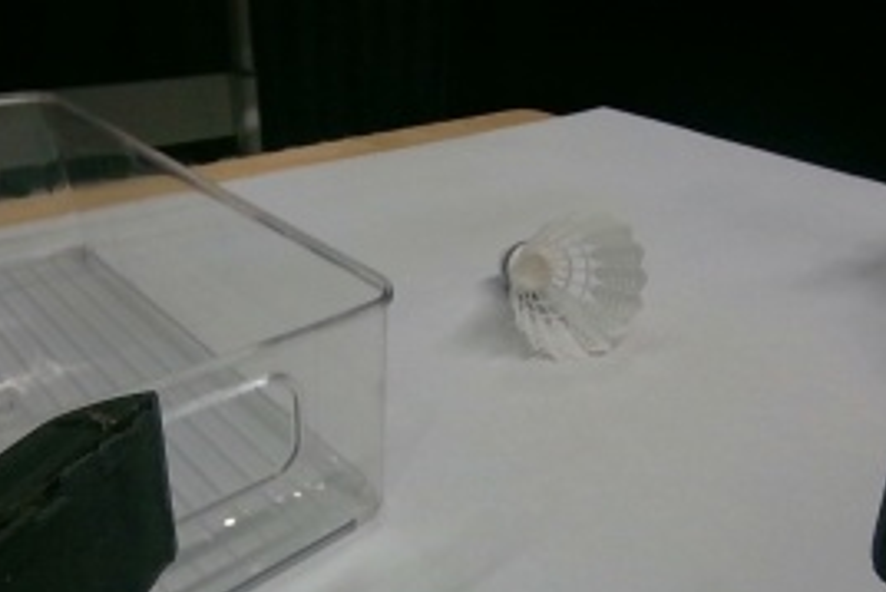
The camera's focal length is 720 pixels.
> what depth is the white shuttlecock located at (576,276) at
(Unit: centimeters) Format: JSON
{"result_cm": 32.3}
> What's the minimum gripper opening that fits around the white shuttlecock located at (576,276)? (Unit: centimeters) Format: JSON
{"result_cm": 6.0}
